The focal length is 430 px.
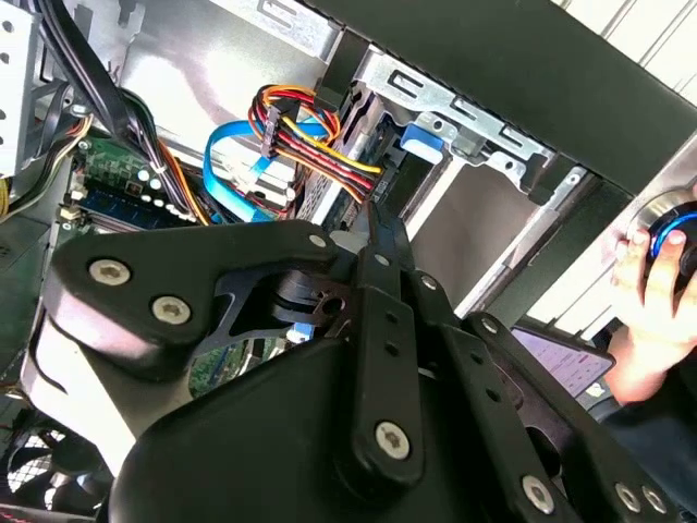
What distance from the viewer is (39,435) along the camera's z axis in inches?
13.91

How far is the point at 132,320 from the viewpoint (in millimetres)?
68

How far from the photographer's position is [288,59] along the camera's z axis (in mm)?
294

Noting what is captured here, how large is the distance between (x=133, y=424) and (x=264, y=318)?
0.164ft

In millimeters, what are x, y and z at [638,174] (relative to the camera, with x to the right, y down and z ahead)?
(111, -32, 163)

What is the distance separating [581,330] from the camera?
0.459 meters

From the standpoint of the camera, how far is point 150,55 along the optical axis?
287 mm

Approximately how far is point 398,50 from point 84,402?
4.92 inches

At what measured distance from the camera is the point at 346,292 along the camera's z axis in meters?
0.116

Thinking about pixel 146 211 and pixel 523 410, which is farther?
pixel 146 211

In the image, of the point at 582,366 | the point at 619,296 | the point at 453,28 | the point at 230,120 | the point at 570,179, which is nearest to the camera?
the point at 453,28

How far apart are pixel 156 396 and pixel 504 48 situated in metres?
0.138

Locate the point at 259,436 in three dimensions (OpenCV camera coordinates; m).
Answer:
(-0.013, 0.027, 0.065)

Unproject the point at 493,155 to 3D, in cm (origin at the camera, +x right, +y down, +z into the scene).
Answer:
(5.9, -4.1, 17.2)

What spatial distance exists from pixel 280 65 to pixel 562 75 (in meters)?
0.206

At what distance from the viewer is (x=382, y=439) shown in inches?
2.58

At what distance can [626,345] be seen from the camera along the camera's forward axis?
1.505 feet

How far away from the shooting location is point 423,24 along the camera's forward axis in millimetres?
131

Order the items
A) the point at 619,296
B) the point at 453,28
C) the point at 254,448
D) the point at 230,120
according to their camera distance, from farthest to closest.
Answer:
the point at 619,296 → the point at 230,120 → the point at 453,28 → the point at 254,448

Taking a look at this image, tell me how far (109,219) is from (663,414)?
0.613 metres

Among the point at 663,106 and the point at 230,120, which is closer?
the point at 663,106

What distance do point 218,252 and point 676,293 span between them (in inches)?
16.46
